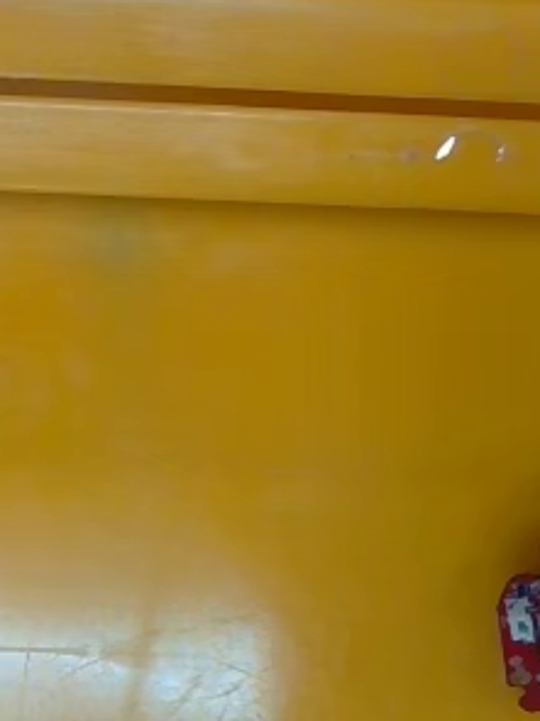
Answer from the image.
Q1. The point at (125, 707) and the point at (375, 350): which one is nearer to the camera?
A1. the point at (375, 350)

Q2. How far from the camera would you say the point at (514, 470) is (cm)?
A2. 24.2 cm

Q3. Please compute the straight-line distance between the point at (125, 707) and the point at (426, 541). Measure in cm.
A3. 10.1 cm

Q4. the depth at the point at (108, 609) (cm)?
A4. 26.5 cm

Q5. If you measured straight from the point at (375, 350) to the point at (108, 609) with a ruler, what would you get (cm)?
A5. 10.4 cm

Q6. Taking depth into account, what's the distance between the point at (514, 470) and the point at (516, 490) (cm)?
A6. 0.6 cm

